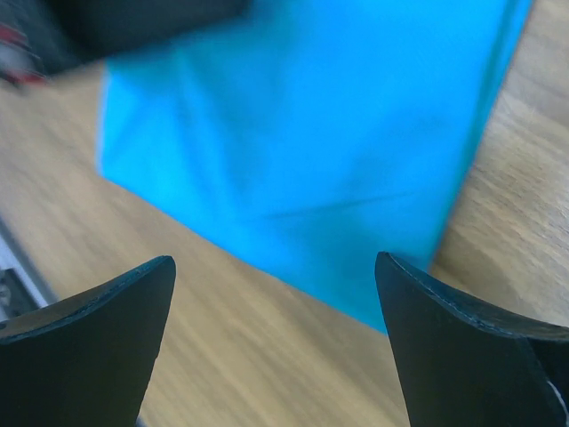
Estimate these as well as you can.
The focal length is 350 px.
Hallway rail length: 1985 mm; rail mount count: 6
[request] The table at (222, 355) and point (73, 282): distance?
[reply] 8.4 in.
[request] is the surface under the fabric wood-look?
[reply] Yes, it has wood grain
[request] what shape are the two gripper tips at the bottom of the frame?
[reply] They are broad and tapered with rounded ends.
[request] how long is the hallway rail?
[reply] The hallway rail is 1985 mm long.
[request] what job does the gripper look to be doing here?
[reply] Handling or folding a cloth
